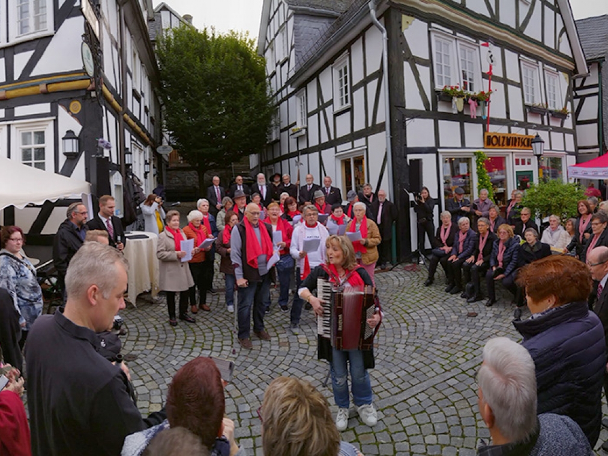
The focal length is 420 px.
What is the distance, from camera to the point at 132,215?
10.2 m

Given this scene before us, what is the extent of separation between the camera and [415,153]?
10632 millimetres

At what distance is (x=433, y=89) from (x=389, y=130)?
1747 millimetres

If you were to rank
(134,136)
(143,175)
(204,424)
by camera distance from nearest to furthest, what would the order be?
1. (204,424)
2. (134,136)
3. (143,175)

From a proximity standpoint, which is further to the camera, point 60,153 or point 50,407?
point 60,153

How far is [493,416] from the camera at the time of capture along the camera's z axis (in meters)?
1.68

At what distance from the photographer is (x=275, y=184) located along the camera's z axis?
1324cm

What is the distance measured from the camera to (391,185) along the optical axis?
1049 centimetres

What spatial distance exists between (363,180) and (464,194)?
285 cm

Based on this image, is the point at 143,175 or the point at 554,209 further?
the point at 143,175

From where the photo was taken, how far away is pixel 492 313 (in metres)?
6.80

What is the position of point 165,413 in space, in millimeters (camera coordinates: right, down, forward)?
(-585, 789, 1820)

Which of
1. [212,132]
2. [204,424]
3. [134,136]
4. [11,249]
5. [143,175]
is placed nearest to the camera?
[204,424]

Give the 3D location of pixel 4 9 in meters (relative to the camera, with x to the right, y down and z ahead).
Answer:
(-6.21, -4.53, 9.00)

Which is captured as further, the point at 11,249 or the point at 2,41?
the point at 2,41

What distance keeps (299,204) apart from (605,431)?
29.0 feet

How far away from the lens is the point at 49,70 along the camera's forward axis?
888cm

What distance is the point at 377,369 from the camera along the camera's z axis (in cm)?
498

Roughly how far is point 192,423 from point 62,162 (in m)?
9.07

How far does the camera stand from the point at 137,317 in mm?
6811

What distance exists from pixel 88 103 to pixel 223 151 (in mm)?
11098

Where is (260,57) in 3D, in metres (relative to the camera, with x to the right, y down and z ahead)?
(-2.17, -8.47, 21.20)

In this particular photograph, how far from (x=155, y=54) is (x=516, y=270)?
1814 cm
